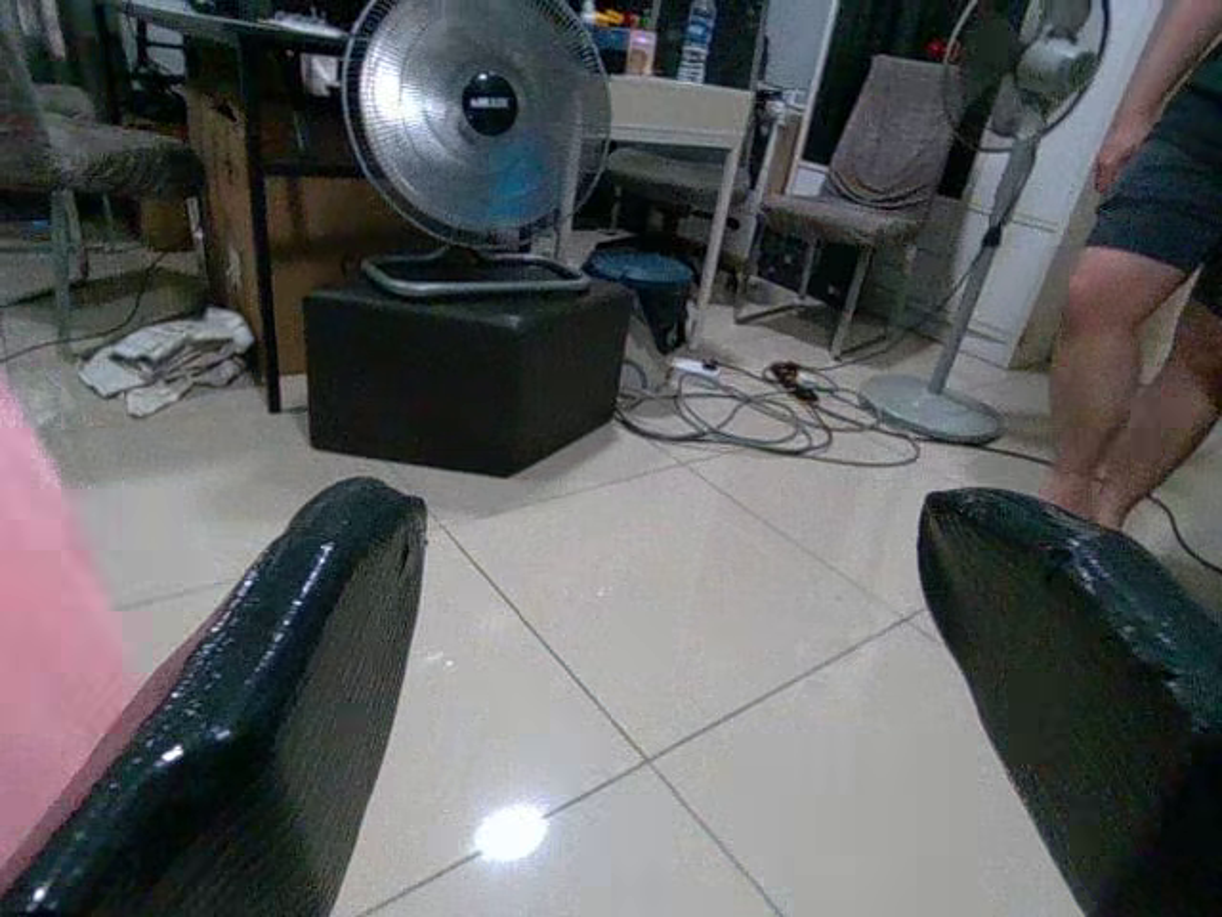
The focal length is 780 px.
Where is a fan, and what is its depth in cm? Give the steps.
Position in the image: (478, 100)
Endpoints: (356, 149), (606, 149)
Span in the image = 606 − 356 = 250 px
Real span ≈ 40.6 cm
Depth = focal length × real span ÷ span in the image = 780 × 40.6 ÷ 250 = 126.7 cm
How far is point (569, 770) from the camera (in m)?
0.867
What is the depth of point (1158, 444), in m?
1.337
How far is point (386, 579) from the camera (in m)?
0.085
